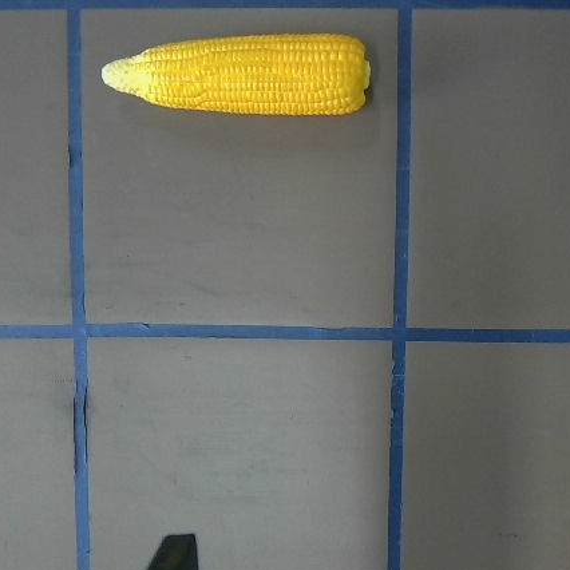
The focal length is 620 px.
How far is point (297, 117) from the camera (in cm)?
44.8
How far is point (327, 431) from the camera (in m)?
0.464
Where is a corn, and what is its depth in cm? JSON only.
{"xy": [293, 74], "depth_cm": 40.3}
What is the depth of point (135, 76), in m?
0.416
